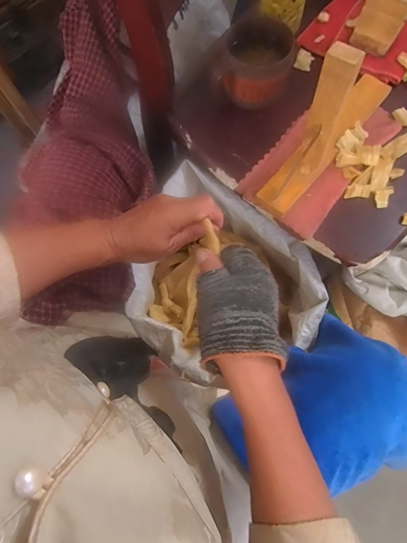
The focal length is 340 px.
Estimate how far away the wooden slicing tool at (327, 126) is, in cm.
41.3
